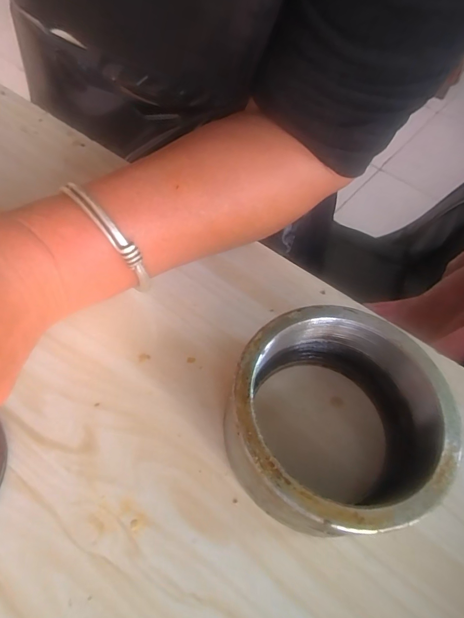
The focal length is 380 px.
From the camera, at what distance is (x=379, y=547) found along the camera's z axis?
18.2cm

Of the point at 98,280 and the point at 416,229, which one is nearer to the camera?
the point at 98,280

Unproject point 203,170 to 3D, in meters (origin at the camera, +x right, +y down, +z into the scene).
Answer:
(-0.016, -0.078, 0.218)

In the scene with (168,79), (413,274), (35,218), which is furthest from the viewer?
(413,274)

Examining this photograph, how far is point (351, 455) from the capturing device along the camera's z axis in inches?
8.30

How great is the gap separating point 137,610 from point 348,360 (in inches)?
6.28

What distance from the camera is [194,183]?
216 mm

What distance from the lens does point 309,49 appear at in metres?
0.188

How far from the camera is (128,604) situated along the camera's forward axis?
0.161 m

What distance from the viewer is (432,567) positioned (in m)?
0.181

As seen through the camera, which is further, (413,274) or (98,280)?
(413,274)

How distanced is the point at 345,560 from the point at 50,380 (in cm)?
17.6

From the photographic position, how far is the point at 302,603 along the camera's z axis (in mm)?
169

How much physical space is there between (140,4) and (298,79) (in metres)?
0.088

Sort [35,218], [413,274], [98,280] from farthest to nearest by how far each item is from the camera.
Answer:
[413,274] → [98,280] → [35,218]

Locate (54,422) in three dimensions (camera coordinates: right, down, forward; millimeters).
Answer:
(-94, 60, 198)

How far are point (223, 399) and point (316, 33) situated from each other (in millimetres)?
187

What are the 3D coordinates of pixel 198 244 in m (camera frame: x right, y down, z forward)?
(-0.020, -0.038, 0.230)

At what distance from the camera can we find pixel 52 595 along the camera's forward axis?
160 millimetres

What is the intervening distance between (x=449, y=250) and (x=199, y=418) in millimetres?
537

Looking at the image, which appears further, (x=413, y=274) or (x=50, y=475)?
(x=413, y=274)

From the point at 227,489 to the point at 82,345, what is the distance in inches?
4.53

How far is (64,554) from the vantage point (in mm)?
169
